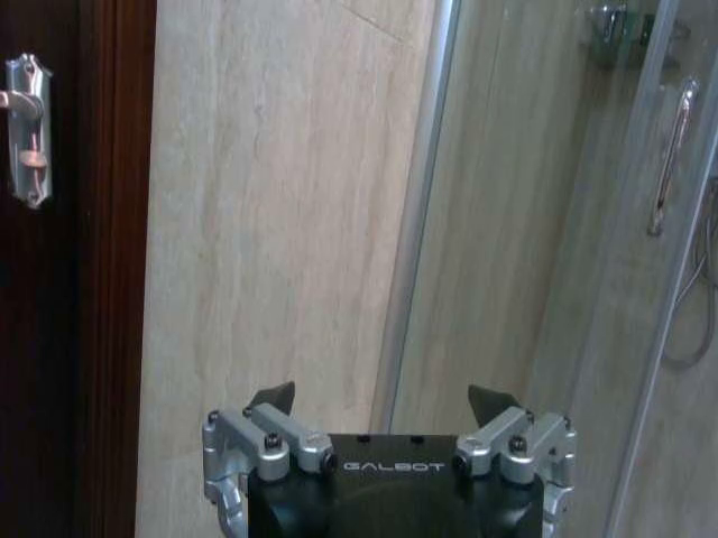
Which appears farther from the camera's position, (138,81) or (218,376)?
(218,376)

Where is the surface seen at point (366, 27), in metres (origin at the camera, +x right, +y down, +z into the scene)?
(0.003, -0.336, 0.662)

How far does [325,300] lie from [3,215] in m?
0.483

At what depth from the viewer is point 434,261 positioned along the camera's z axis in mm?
777

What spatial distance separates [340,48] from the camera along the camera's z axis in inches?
25.13

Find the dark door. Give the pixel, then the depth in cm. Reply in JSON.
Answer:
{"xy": [45, 279], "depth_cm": 53.2}

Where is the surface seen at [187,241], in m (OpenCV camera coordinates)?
(-0.266, -0.036, 0.546)

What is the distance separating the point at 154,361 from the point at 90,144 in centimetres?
24.3

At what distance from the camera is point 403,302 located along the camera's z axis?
2.652ft

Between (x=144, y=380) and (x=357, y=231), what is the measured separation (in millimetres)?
413

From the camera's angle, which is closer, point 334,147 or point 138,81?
point 138,81

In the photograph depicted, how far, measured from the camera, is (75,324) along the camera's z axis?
0.508 metres

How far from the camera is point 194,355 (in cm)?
58.4

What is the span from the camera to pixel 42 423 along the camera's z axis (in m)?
0.565

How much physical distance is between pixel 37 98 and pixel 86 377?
0.289 meters

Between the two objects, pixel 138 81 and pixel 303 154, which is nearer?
pixel 138 81

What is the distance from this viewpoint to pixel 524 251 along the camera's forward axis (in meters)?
0.641

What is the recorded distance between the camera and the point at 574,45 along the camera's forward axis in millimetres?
591
